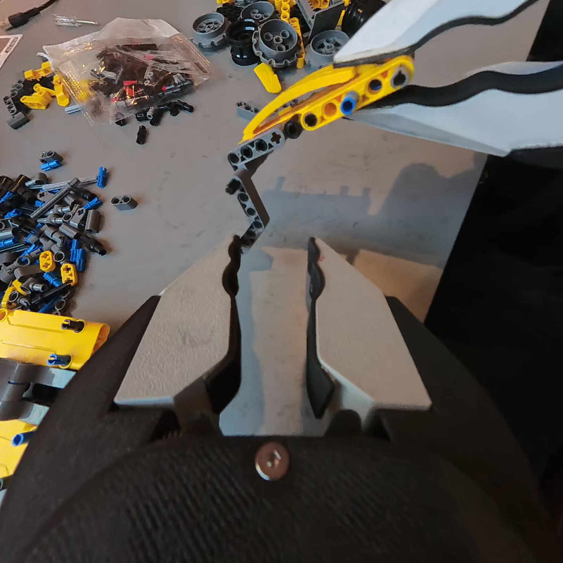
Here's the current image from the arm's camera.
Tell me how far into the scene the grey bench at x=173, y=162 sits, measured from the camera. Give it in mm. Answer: 210 millimeters.
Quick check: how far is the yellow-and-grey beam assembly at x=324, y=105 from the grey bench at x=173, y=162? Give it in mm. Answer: 153 millimeters.
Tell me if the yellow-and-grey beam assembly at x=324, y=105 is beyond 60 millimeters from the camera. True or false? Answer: True.
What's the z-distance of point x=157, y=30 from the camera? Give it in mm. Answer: 250 millimeters.
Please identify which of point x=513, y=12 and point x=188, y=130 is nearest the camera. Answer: Point x=513, y=12.
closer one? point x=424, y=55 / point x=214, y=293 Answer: Point x=214, y=293.
